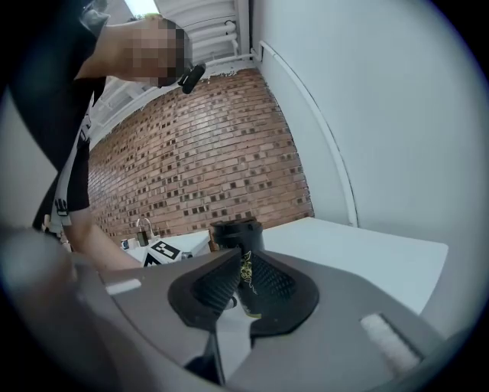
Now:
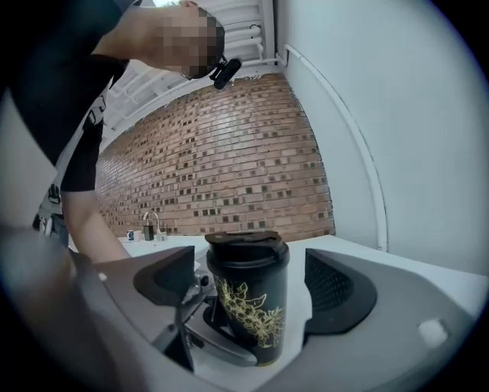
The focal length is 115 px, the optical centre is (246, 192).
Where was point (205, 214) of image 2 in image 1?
[195, 212]
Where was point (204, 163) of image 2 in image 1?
[187, 164]
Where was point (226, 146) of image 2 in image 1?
[207, 145]
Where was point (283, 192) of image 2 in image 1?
[264, 184]
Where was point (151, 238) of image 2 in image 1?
[146, 243]
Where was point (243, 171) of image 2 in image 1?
[225, 168]
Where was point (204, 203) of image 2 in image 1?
[192, 202]
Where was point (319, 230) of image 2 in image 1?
[299, 213]
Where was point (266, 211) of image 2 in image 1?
[250, 202]
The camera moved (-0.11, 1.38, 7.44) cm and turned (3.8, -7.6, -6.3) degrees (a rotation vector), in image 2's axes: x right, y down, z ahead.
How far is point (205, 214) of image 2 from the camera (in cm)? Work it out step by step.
Same point in image 1: (195, 212)
Lens distortion: small
With the camera's turn undone = (195, 212) rotated by (-3.8, 7.6, 6.3) degrees = (210, 214)
Shift in x = 210 - 205 = 5 px, too small to triangulate
Depth by eye: about 82.8 cm
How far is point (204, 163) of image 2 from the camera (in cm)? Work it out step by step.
Same point in image 1: (187, 164)
Lens distortion: small
With the camera's turn undone = (187, 164) rotated by (-3.8, 7.6, 6.3) degrees = (209, 168)
Shift in x = 209 - 204 = 5 px, too small to triangulate
Depth by eye: about 89.4 cm
